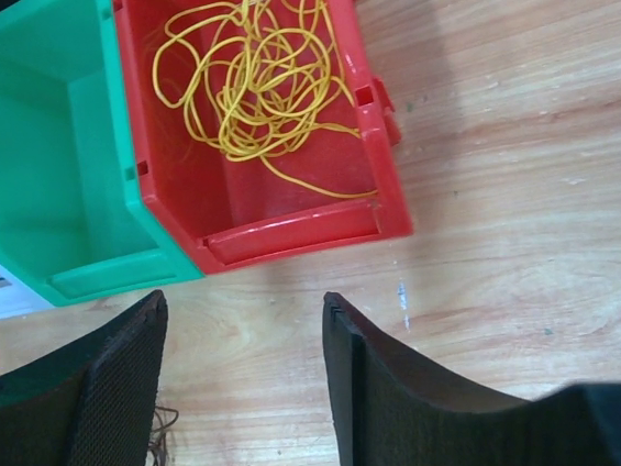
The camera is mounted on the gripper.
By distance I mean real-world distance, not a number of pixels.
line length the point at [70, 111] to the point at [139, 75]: 14.6 centimetres
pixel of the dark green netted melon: Dark green netted melon not visible
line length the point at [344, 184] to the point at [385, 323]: 8.2 centimetres
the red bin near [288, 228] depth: 24.4 centimetres
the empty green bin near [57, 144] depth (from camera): 32.6 centimetres
